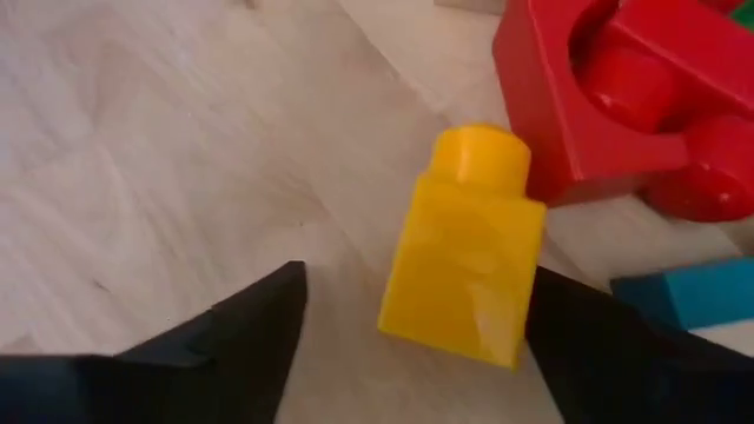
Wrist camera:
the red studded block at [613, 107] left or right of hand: right
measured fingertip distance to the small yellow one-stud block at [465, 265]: 2.8 cm
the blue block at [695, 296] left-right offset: 6.5 cm right
